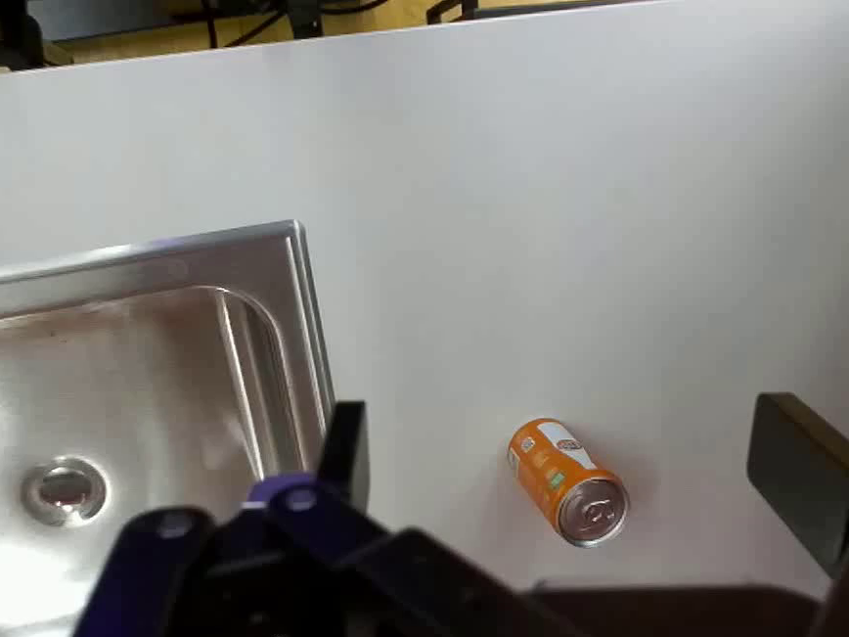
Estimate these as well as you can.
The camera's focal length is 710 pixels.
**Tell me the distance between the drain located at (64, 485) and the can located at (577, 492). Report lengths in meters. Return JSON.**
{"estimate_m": 0.441}

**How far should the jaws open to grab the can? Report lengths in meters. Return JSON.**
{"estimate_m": 0.051}

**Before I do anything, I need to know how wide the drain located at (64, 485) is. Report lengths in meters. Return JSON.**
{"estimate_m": 0.068}

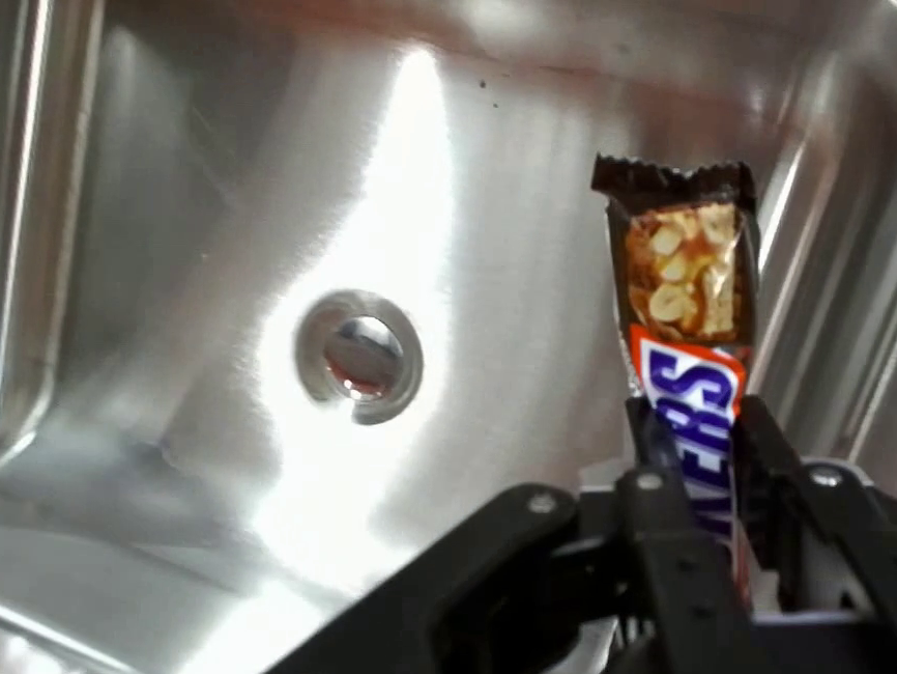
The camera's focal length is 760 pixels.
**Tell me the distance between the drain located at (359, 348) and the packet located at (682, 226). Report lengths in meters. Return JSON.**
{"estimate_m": 0.260}

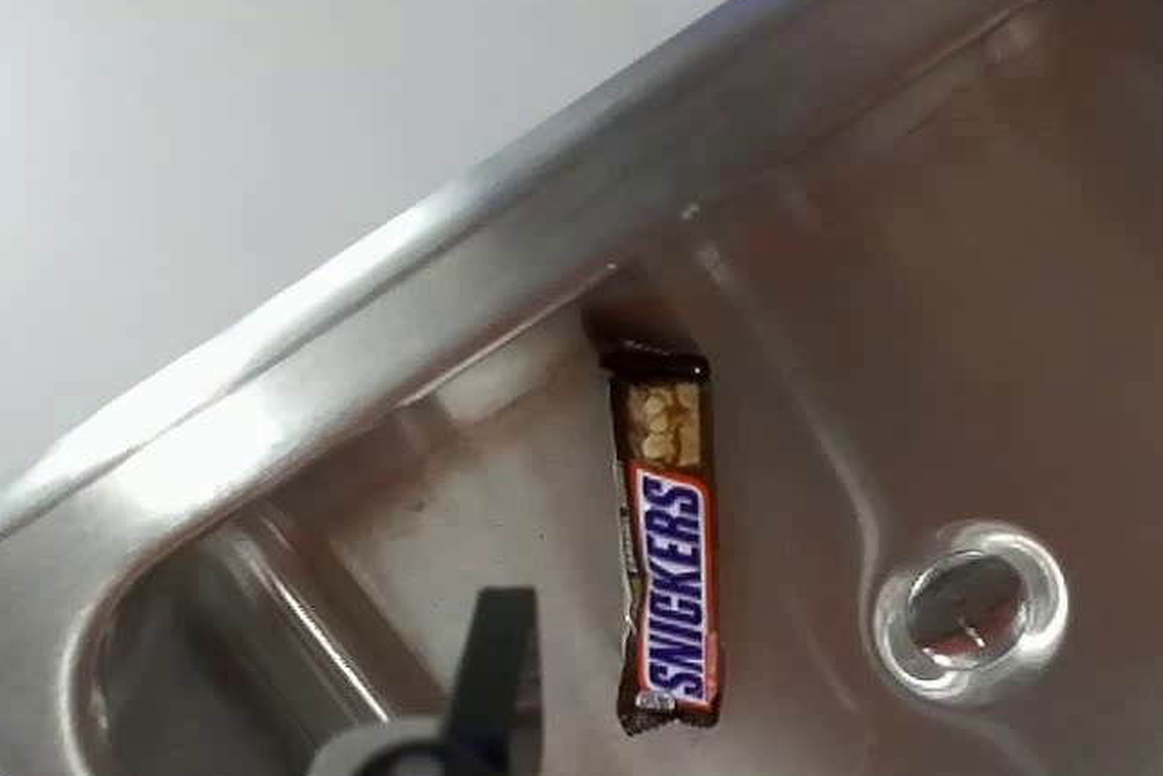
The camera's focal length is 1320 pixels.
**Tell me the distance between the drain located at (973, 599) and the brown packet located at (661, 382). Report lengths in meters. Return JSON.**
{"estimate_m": 0.140}

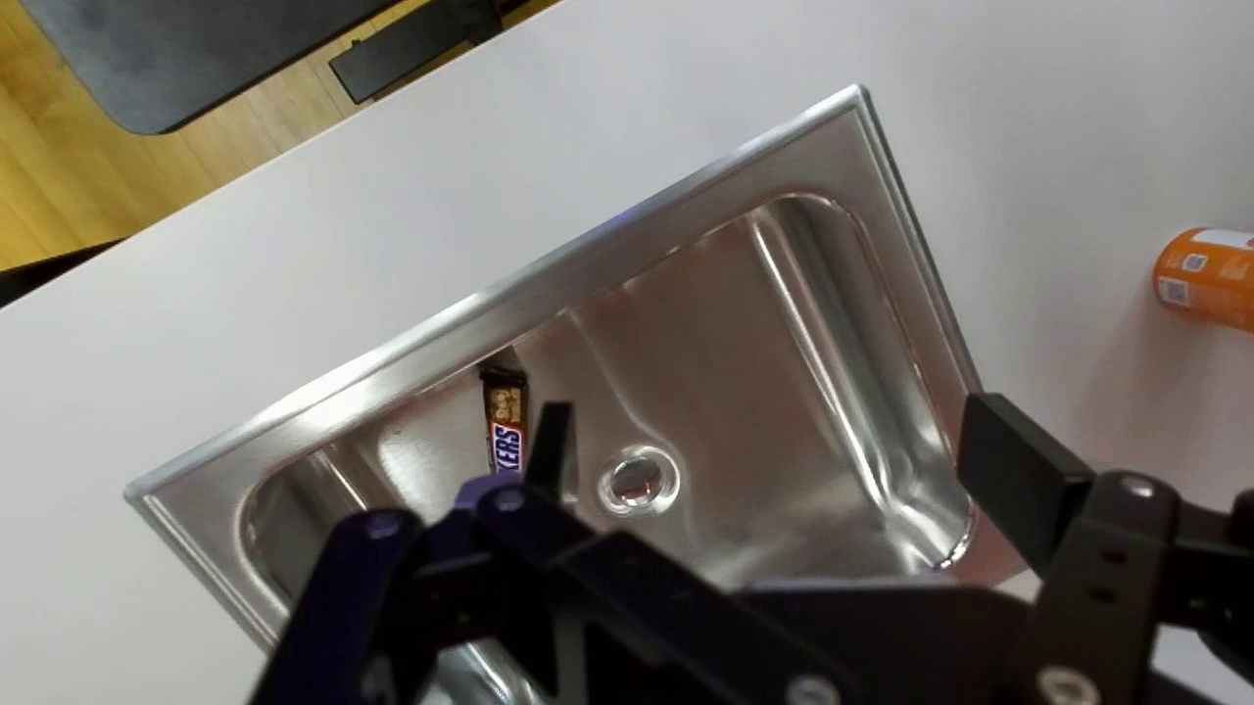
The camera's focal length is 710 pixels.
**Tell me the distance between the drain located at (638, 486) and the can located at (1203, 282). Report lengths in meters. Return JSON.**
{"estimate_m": 0.403}

